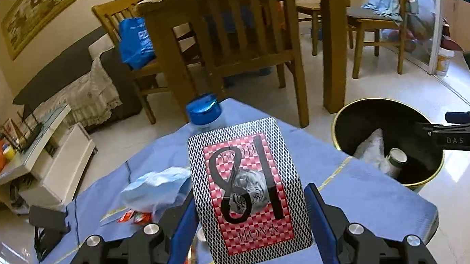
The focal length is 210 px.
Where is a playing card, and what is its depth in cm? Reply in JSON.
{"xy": [250, 200], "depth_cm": 10.0}
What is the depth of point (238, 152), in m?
0.111
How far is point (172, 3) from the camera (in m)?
0.590
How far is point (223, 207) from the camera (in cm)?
9.9
